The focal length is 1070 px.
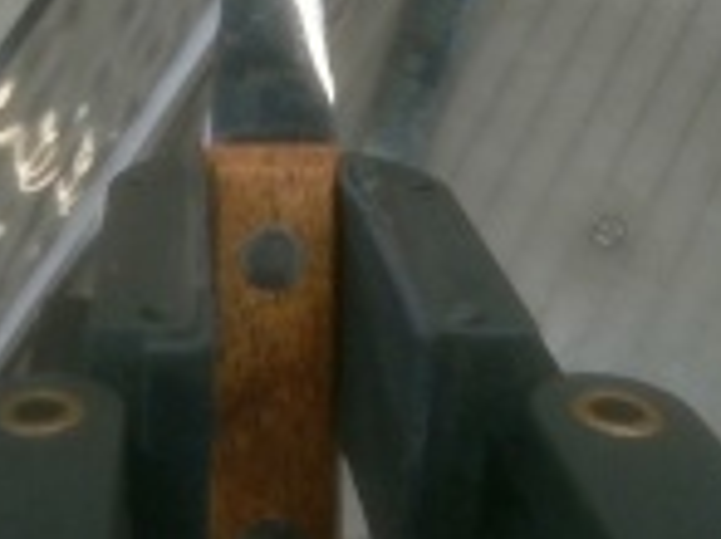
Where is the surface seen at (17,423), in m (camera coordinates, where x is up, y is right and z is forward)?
(-0.010, -0.022, 0.067)

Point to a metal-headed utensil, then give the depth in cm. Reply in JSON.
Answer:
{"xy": [267, 291], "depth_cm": 8.8}

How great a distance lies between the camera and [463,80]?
259mm

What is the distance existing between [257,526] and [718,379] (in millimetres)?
175

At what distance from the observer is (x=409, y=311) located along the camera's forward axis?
7.5 cm

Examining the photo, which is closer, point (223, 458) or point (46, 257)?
point (223, 458)

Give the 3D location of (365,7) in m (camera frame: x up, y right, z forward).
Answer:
(0.063, 0.001, 0.256)

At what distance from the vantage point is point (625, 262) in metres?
0.250

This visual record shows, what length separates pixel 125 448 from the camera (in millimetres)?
69

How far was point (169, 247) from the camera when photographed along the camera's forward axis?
79 millimetres

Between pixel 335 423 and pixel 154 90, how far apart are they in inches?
6.68

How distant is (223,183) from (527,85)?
184 millimetres

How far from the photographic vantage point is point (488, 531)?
0.252ft

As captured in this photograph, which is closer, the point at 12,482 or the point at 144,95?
the point at 12,482

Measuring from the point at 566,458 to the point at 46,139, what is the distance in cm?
16.0

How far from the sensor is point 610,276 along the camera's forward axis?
24.9cm

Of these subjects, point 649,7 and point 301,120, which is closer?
point 301,120

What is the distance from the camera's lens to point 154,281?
7.5 centimetres
